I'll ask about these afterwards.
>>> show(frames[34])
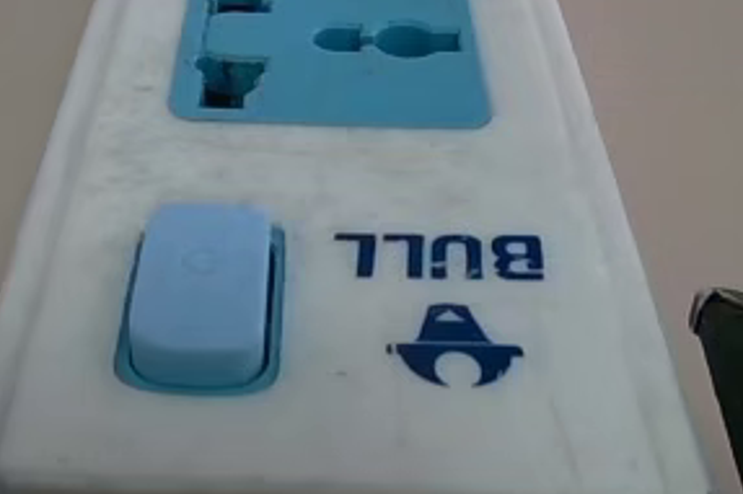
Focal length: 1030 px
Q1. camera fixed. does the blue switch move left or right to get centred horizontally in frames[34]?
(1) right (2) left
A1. (1) right

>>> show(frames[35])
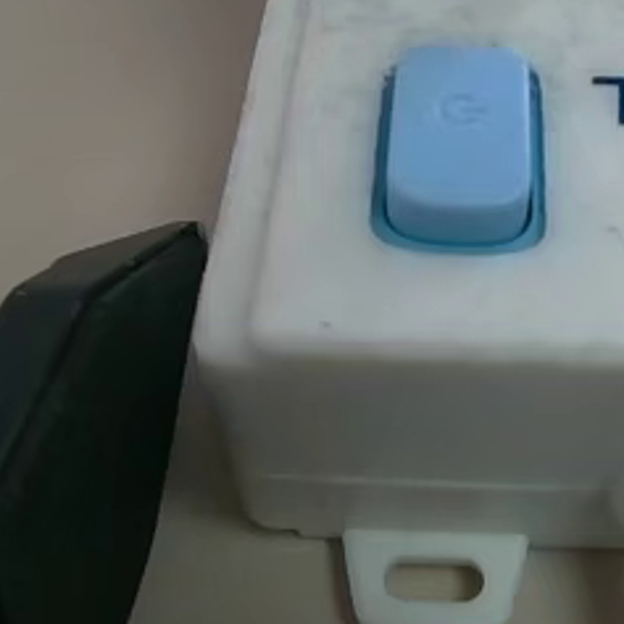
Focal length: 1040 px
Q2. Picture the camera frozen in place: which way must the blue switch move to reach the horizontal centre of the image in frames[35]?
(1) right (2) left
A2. (2) left

